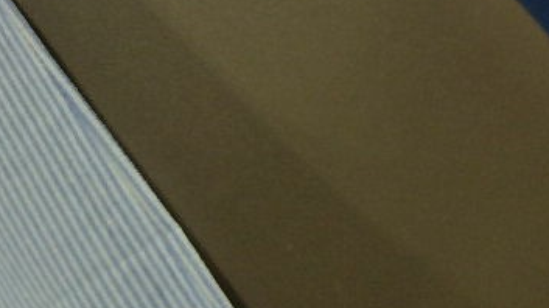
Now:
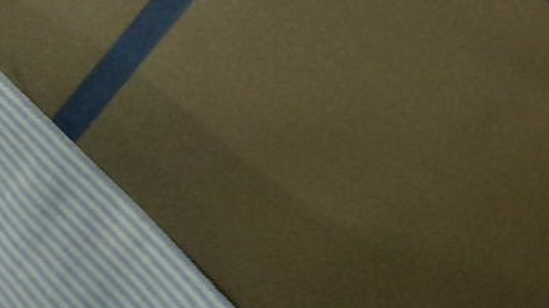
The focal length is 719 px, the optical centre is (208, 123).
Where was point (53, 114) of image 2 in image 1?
out of view
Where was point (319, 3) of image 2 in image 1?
out of view
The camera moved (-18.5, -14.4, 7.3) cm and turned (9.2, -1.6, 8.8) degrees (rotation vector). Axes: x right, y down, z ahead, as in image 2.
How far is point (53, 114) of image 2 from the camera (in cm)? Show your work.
In image 1: out of view, so can't triangulate
Depth ≈ 20.0 cm
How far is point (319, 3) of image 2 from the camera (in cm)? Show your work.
In image 1: out of view, so can't triangulate
Depth ≈ 18.6 cm
